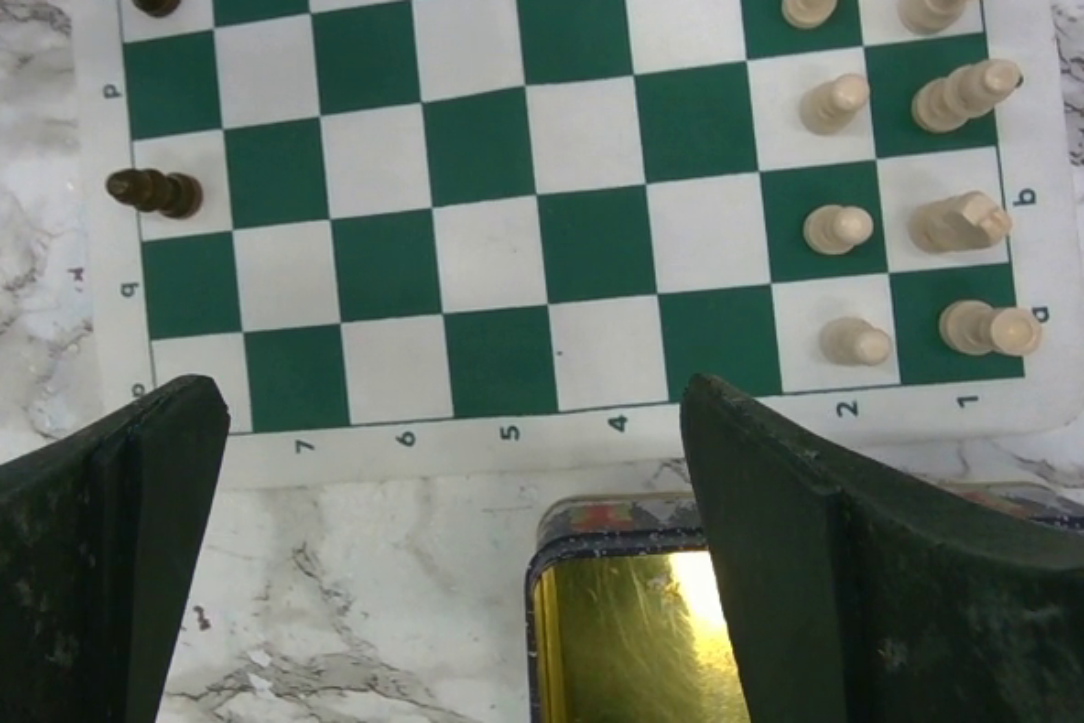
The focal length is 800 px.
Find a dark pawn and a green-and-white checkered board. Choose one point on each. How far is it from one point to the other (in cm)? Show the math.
Dark pawn: at (162, 194), depth ≈ 26.8 cm
Green-and-white checkered board: at (475, 72), depth ≈ 27.5 cm
Gap across the image ≈ 11.4 cm
Depth gap = 27.5 - 26.8 = 0.7 cm
Straight-line distance = √(gap across the image² + depth gap²) = √(11.4² + 0.7²) = 11.4 cm
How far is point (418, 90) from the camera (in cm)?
27.9
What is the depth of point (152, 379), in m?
0.29
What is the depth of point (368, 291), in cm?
28.2
